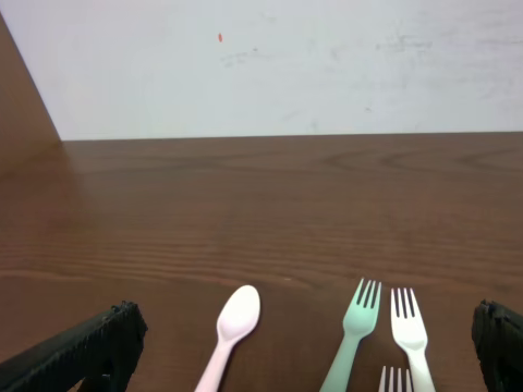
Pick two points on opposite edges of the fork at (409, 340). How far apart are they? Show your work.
Real size ~ 2.2 cm
Edge pixels: (398, 343), (426, 337)
Size in pixels = sqrt((426 - 398)**2 + (343 - 337)**2) = 29 px
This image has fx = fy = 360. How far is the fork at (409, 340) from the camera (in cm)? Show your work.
Depth = focal length * real size / size in pixels = 360 * 2.2 / 29 = 27.3 cm
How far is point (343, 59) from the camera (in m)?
0.536
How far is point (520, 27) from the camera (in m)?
0.491
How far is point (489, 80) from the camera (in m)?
0.533
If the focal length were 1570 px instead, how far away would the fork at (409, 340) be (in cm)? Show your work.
Depth = focal length * real size / size in pixels = 1570 * 2.2 / 29 = 119.1 cm
